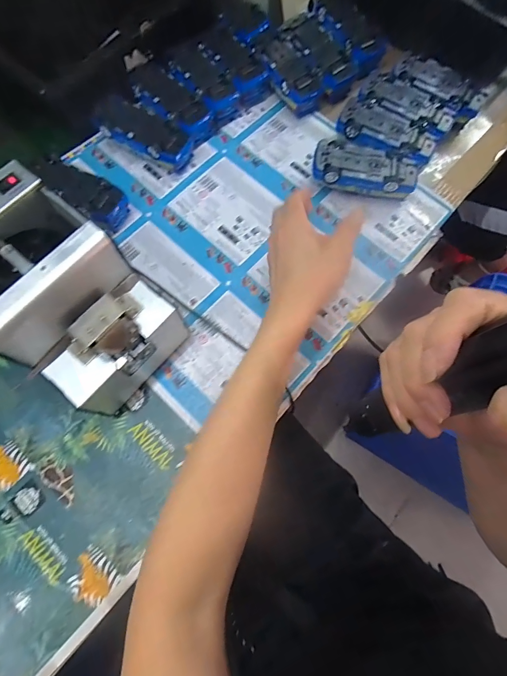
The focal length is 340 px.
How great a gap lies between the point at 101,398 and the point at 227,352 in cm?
14.4

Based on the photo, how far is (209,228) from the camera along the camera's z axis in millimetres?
439

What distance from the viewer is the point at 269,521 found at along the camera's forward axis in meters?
0.460

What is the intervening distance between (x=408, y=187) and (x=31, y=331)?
0.446m

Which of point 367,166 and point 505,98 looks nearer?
point 367,166

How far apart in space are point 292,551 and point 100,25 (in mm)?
761

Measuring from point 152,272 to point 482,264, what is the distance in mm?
1006

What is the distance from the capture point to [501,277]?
0.588 meters

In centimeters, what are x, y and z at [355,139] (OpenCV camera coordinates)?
(13.4, -26.1, 44.7)

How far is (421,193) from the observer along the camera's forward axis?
18.12 inches

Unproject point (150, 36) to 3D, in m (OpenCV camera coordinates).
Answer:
(-0.142, -0.415, 0.469)

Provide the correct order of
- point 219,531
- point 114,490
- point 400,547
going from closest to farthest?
1. point 219,531
2. point 114,490
3. point 400,547

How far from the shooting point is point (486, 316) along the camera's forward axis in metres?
0.166

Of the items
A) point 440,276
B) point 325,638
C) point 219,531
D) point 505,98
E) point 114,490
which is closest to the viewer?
point 219,531

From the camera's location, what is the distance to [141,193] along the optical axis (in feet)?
1.491

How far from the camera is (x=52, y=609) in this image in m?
0.321

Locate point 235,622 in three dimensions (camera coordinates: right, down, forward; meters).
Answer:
(-0.023, 0.367, 0.438)

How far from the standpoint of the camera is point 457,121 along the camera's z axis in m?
0.469

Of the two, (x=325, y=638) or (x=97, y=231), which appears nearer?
(x=97, y=231)

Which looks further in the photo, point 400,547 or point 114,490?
point 400,547

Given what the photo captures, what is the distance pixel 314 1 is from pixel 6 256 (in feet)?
1.906

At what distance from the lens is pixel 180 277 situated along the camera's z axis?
1.380ft

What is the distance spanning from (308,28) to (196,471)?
0.609 meters
